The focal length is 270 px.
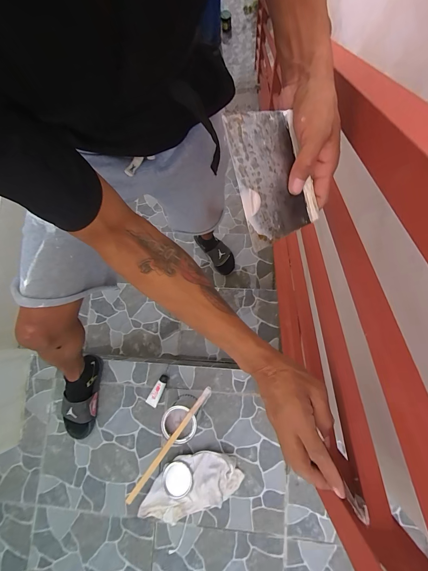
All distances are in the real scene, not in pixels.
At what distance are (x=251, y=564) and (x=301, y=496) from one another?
23.7cm

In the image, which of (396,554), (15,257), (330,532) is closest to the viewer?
(396,554)

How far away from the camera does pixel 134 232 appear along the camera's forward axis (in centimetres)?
33.7

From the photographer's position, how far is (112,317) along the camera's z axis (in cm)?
109.3

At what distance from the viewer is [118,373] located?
896 millimetres

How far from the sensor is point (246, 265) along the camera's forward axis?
1.274 meters

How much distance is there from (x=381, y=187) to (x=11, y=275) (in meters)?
1.244

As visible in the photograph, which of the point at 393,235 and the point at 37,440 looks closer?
the point at 393,235

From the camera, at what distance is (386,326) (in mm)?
289

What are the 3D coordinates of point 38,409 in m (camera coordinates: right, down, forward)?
(-0.565, 0.398, 0.866)

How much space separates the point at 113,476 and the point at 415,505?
0.818 metres

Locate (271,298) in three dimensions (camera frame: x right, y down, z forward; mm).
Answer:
(231, 51, 1075)

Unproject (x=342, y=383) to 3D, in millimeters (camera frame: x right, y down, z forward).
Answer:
(180, 137, 376)

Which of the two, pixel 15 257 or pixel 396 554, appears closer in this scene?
pixel 396 554

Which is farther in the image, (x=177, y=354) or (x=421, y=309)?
(x=177, y=354)

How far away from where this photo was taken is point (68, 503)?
0.822 meters

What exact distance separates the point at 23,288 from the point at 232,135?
1.411ft

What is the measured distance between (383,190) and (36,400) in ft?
3.498

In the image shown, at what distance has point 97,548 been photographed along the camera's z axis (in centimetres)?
79.6

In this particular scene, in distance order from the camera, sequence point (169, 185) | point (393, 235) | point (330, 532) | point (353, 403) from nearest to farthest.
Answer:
1. point (353, 403)
2. point (393, 235)
3. point (169, 185)
4. point (330, 532)

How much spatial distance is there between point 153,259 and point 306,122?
22.1 centimetres

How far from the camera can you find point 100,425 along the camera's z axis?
865 mm

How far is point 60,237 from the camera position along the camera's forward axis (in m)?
0.456
